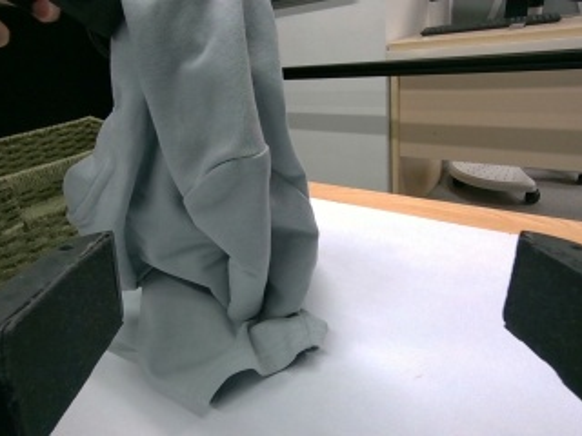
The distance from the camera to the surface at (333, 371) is 26.7 centimeters.
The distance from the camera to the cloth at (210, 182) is 21.9 centimeters.
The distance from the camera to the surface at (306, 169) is 176.6 centimeters.
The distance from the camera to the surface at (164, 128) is 22.1 centimeters.
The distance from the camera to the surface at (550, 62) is 89.7 centimeters.
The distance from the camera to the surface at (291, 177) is 26.8 centimeters.
